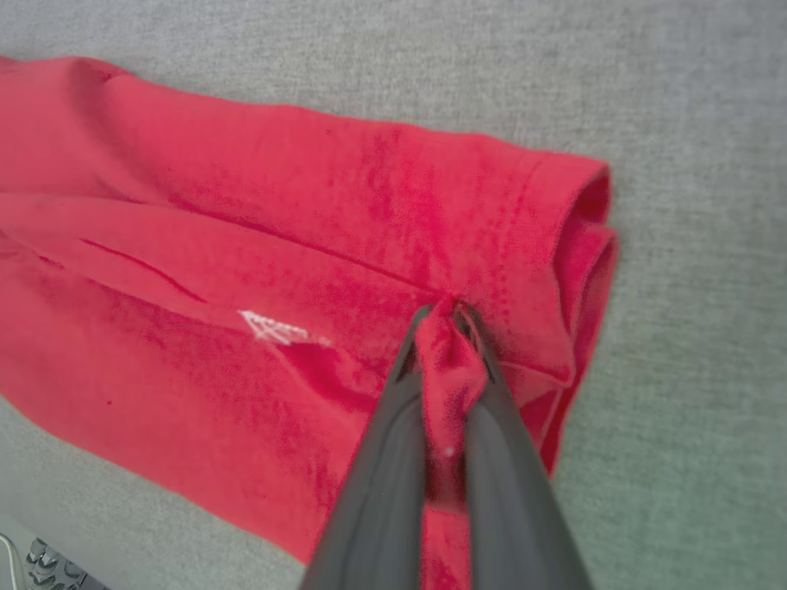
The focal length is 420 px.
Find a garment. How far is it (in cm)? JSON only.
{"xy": [237, 247], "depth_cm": 12.3}
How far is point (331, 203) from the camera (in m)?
0.117
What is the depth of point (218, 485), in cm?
13.5
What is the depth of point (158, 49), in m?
0.156
